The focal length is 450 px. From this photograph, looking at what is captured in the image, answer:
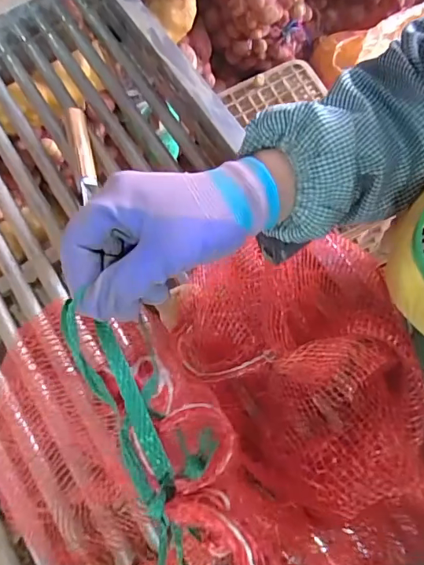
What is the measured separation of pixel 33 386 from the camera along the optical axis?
497 millimetres

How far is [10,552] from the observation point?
0.46 meters

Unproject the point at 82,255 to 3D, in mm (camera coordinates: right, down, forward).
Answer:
(-72, -17, 266)

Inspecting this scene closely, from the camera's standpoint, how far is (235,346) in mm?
378

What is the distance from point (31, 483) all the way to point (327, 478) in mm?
330

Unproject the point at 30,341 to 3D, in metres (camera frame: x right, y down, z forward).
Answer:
(-0.191, 0.060, 0.511)

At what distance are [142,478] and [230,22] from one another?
1.41m

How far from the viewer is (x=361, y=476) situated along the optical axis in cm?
25.4

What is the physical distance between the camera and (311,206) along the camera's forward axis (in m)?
0.29

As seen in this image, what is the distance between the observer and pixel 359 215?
304mm

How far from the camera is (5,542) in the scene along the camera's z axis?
467 millimetres

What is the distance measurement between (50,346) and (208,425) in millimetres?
305

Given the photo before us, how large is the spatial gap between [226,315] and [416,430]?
0.17m

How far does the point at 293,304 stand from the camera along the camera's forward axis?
41.6 centimetres

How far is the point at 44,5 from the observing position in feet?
1.94

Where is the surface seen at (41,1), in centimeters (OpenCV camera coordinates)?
(-21.8, -36.9, 58.3)

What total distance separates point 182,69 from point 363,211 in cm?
32.1
